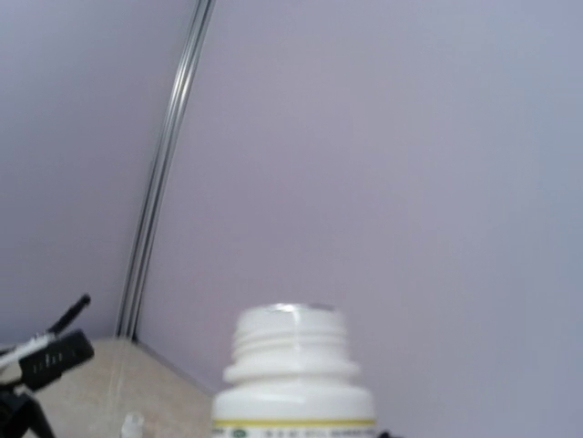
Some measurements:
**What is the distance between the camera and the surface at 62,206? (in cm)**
85.0 centimetres.

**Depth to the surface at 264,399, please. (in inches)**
Around 3.4 inches.

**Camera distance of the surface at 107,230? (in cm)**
Maybe 95.0 centimetres.

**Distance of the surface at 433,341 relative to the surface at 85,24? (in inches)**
Roughly 32.0 inches.

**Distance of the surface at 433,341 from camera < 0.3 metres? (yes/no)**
no

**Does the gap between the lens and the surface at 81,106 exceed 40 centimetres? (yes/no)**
yes

